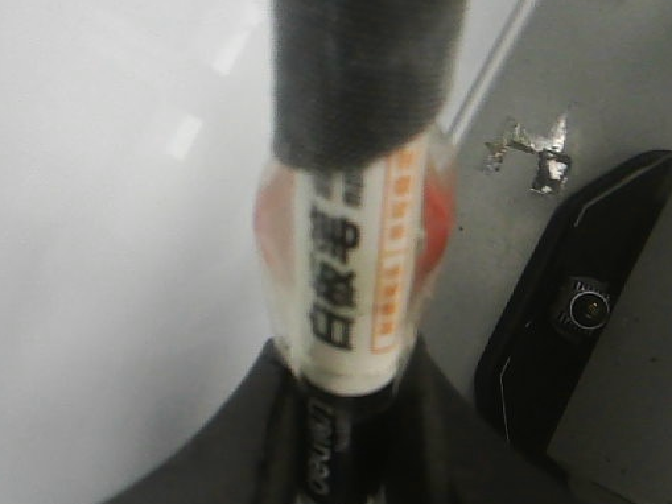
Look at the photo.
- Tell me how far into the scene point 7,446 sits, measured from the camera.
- About 242 mm from the camera.
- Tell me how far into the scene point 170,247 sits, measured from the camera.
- About 260 mm from the camera.
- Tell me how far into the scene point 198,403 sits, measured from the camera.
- About 302 mm from the camera.
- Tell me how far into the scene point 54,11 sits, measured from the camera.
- About 198 mm from the camera.
